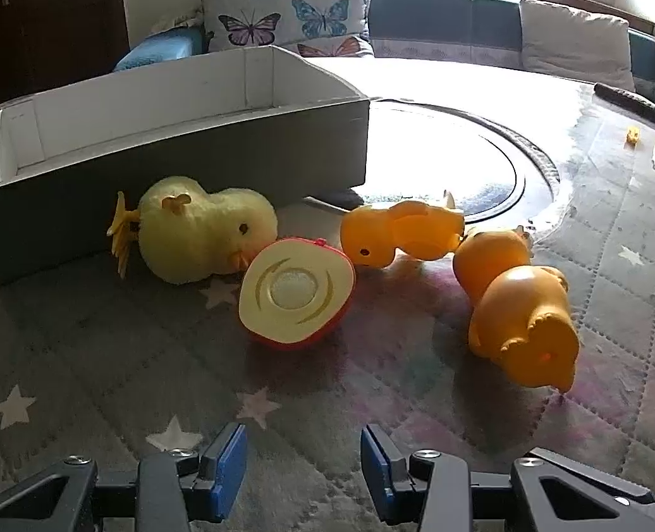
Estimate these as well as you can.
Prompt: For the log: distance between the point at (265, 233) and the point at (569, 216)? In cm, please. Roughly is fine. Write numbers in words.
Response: Twenty-four centimetres.

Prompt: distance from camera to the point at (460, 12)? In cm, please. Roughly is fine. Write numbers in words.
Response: One hundred seventy-eight centimetres.

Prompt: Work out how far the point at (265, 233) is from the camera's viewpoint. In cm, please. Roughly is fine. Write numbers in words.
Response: Twenty-five centimetres.

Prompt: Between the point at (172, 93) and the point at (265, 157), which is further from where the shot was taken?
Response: The point at (172, 93).

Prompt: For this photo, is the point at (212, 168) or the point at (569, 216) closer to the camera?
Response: The point at (212, 168).

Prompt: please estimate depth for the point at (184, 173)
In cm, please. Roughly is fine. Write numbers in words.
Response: Twenty-eight centimetres.

